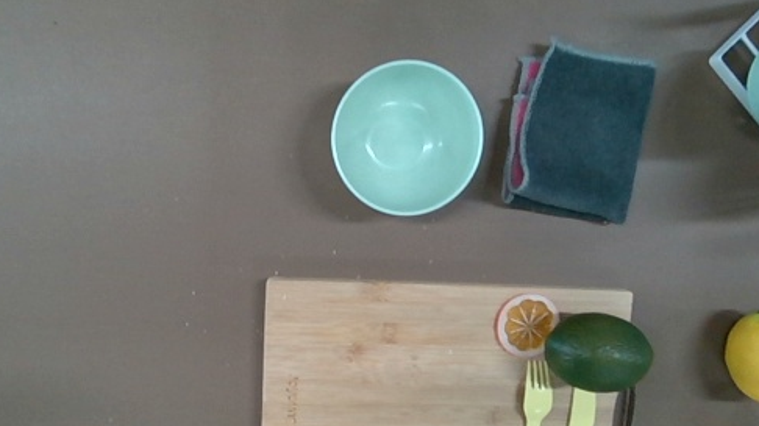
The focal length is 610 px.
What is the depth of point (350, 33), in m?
0.509
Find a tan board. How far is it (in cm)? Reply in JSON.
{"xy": [392, 389], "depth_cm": 54.1}
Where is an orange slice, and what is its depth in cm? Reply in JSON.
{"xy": [528, 319], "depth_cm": 53.1}
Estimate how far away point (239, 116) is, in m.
0.516
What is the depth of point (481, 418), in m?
0.548
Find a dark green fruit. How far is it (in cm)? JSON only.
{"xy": [597, 351], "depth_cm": 48.3}
